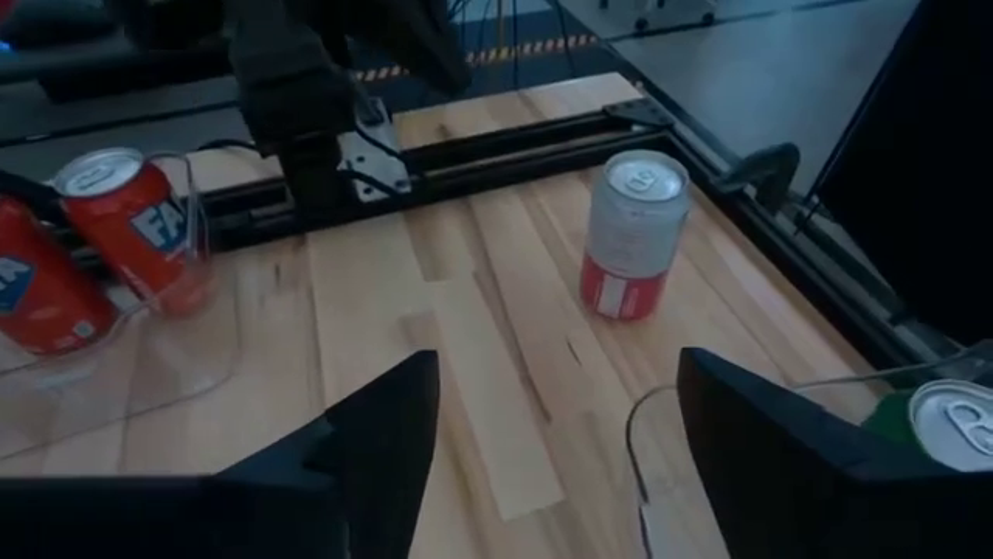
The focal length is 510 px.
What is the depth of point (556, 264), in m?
0.444
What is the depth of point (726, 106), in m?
2.323
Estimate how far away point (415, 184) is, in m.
0.494
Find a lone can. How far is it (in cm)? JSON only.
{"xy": [635, 233], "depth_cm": 32.7}
